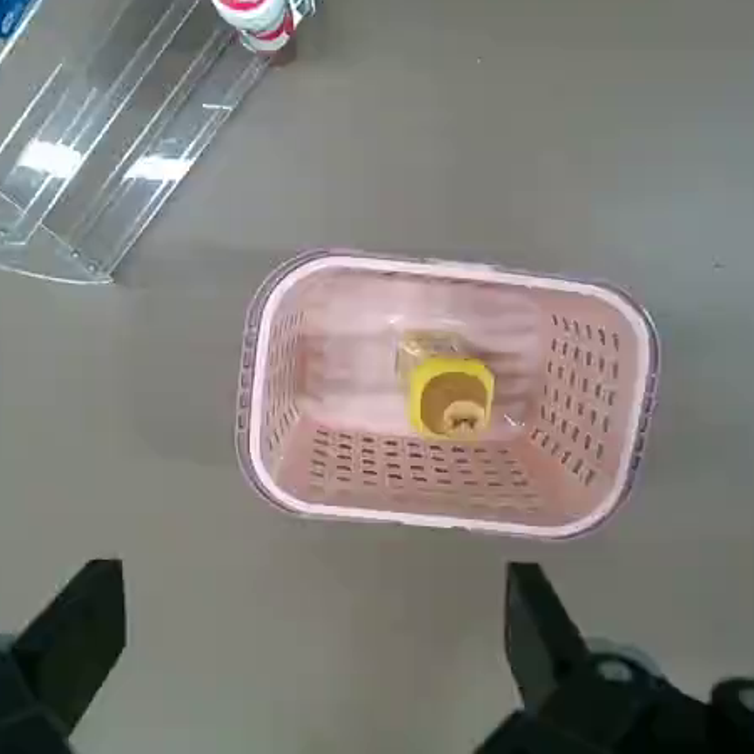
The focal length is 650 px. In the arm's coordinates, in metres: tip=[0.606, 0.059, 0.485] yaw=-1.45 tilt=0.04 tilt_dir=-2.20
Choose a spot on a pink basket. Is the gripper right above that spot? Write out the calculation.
Pink basket: pixel (329, 448)
Spot straight below the gripper: (336, 335)
Gap right in the picture ≈ -0.008 m
Gap up in the picture ≈ -0.098 m
Picture right, in the arm's axes = (cos(yaw), sin(yaw)) = (cos(-1.45), sin(-1.45)) = (0.121, -0.993)
Picture up, in the arm's axes = (-sin(yaw), cos(yaw)) = (0.993, 0.121)
Move = gap right * picture right + gap up * picture up = -0.008 * (0.121, -0.993) + (-0.098) * (0.993, 0.121) = (-0.098, -0.004) m
New position = tip + move = (0.606, 0.059) + (-0.098, -0.004) = (0.508, 0.055) m
Length of the move = sqrt((-0.098)^2 + (-0.004)^2) = 0.098 m
Lined up (within 0.02 m)? 0.098 >= 0.02, so no
